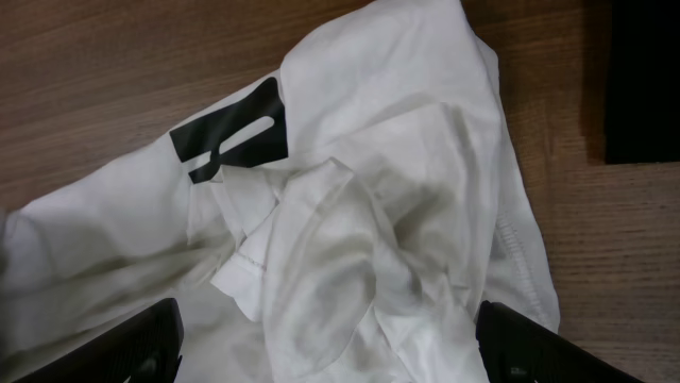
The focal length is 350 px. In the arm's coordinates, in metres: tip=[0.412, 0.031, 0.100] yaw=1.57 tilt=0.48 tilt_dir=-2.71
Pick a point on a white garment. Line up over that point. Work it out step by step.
White garment: pixel (357, 238)
Where the gripper would land: (363, 273)
Offset right in the picture ≈ -0.003 m
Offset up in the picture ≈ 0.014 m
Picture right, in the arm's axes = (cos(yaw), sin(yaw)) = (cos(1.57), sin(1.57)) = (0.001, 1.000)
Picture up, in the arm's axes = (-sin(yaw), cos(yaw)) = (-1.000, 0.001)
Move = offset right × picture right + offset up × picture up = -0.003 × (0.001, 1.000) + 0.014 × (-1.000, 0.001) = (-0.014, -0.003) m
New position = tip + move = (0.412, 0.031) + (-0.014, -0.003) = (0.398, 0.028) m
Distance to move = √((-0.014)² + (-0.003)²) = 0.014 m
Lined up already (within 0.02 m)? 0.014 < 0.02, so yes
